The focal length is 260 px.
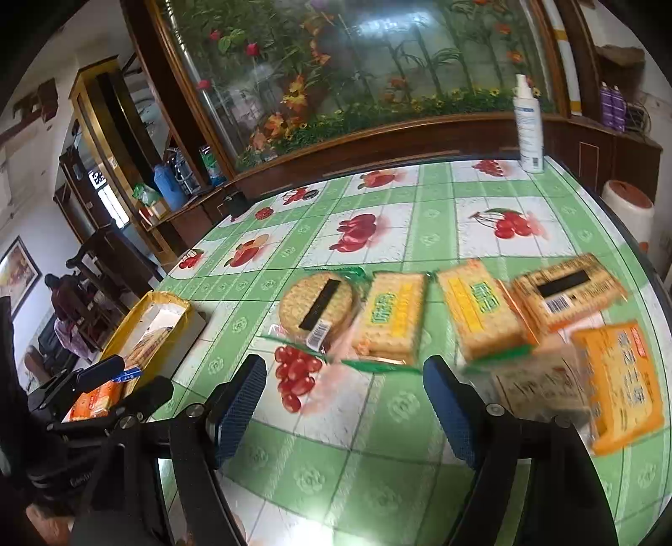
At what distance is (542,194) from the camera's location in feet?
0.900

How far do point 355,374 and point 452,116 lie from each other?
112.3 cm

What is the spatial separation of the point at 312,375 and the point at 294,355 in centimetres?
3.0

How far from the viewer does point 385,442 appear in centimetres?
14.9

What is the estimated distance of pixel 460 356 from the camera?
0.174 m

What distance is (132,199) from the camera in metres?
1.531

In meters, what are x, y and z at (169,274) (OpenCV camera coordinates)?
(-0.394, -0.034, 0.492)

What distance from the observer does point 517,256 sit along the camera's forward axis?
219mm

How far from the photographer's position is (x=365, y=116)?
1.001 metres

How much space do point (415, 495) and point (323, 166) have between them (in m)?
1.297

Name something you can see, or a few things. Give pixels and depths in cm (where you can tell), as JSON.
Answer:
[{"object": "white spray bottle", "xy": [529, 126], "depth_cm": 26.7}, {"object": "barcode", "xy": [558, 304], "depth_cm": 14.5}, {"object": "red-topped stool", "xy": [628, 206]}, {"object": "round cracker pack", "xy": [318, 307], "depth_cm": 23.5}]

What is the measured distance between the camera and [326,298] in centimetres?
23.9

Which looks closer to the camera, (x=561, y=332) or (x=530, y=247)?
(x=561, y=332)

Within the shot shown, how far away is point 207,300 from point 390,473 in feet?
1.137

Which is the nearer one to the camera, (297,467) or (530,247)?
(297,467)

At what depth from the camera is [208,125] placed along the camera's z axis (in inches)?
43.96

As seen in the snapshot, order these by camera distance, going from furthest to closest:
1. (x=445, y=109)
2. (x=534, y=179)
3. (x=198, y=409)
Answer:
(x=445, y=109)
(x=534, y=179)
(x=198, y=409)

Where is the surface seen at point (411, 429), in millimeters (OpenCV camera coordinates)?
(46, 92, 149)
